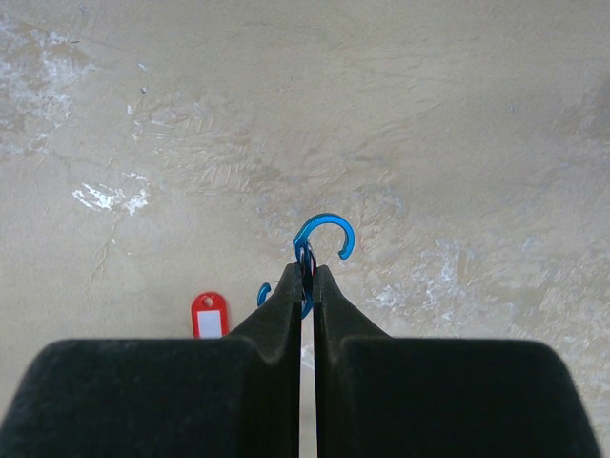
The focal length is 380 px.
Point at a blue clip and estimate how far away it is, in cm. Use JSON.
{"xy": [306, 266], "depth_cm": 14.5}
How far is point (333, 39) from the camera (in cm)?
21.6
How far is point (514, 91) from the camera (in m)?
0.222
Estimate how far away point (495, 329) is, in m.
0.247
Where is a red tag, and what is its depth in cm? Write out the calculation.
Pixel: (208, 309)
Edge pixels: (192, 315), (228, 315)
Apparent size = 228 − 192 = 36 px
True size ≈ 2.4 cm
Distance = focal length × true size / apparent size = 380 × 2.4 / 36 = 25.3 cm
